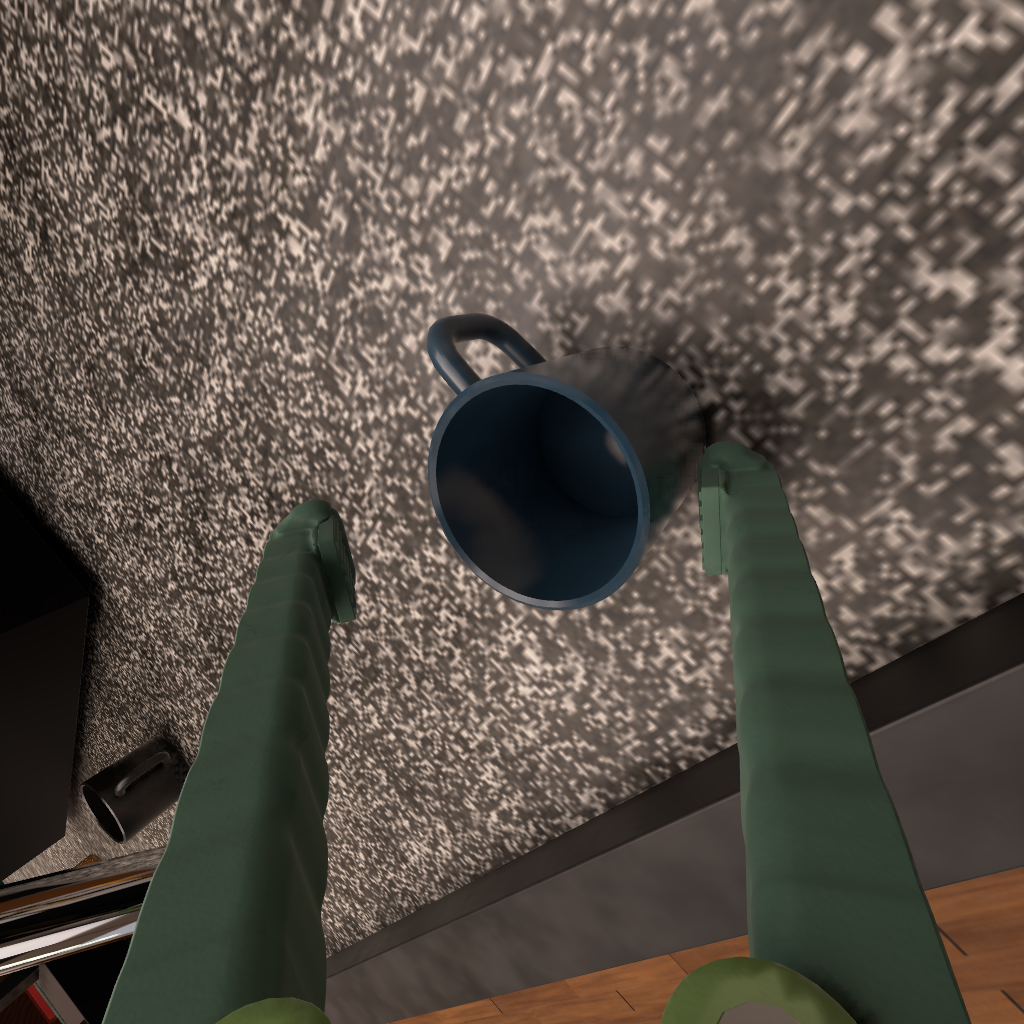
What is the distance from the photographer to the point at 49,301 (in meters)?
0.500

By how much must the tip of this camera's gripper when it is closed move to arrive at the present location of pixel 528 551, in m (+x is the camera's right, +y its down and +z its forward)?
(0.004, 0.015, 0.015)

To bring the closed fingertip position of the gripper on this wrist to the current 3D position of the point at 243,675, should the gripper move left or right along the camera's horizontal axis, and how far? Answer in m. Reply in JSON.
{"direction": "left", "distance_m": 0.062}

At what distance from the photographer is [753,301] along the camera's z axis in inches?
8.90

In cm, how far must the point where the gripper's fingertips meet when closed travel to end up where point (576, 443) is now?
6.6

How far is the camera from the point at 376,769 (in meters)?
0.502

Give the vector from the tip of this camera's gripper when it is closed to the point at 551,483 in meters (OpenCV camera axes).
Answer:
(0.017, -0.017, 0.058)

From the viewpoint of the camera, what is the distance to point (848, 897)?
6.1 centimetres

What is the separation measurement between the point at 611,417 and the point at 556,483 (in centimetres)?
11.8

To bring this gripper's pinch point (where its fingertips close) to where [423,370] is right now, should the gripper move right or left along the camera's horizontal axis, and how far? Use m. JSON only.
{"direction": "left", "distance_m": 0.053}

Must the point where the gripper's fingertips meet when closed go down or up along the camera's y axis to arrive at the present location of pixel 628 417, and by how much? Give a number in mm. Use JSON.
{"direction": "up", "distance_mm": 33}

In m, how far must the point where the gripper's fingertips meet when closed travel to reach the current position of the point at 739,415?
0.104

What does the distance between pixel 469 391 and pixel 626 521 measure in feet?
0.372

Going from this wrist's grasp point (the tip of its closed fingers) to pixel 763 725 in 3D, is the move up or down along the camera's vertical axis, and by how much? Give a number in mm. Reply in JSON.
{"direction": "down", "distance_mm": 30}

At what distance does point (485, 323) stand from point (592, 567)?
0.372 feet

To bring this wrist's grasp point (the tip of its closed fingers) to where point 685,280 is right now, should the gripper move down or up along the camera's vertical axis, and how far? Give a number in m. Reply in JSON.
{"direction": "up", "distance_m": 0.098}

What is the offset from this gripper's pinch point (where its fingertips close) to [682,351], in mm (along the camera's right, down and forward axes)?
(70, -72, 13)

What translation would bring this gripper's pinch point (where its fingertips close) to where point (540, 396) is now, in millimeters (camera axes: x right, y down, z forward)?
(10, -58, 39)

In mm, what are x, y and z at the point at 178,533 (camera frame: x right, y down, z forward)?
(-311, 20, 532)

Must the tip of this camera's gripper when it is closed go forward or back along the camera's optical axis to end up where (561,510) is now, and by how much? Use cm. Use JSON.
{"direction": "forward", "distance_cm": 4.8}
